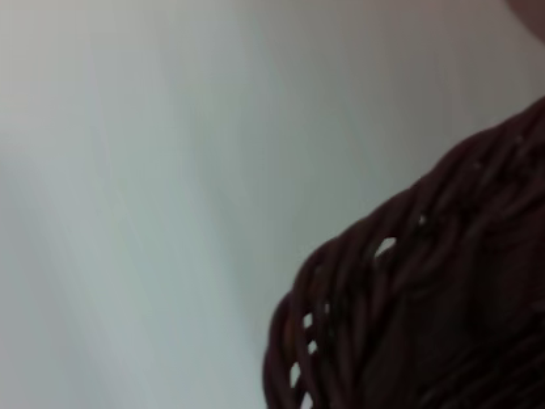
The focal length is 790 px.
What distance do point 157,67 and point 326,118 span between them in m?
0.057

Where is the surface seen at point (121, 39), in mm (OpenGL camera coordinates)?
(-49, 53, -260)

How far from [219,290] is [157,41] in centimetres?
8.4

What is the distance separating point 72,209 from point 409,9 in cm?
12.9

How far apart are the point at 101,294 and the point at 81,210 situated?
27 millimetres

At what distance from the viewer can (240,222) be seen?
25.0cm

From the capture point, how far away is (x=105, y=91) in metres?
0.256

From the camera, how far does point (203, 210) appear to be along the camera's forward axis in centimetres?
25.0

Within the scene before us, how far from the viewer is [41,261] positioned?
9.55 inches

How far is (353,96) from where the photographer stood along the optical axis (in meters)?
0.262

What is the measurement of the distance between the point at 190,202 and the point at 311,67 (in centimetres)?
6.0

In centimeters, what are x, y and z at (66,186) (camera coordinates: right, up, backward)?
(-6.5, 0.5, -24.8)

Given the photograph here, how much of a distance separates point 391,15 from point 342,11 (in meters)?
0.016

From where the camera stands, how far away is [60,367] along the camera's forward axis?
9.29 inches

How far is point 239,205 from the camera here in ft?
0.825

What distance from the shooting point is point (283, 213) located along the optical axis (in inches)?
9.92

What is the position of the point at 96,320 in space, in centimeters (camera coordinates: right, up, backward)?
(-5.4, -3.5, -24.0)

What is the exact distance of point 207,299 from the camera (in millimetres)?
244
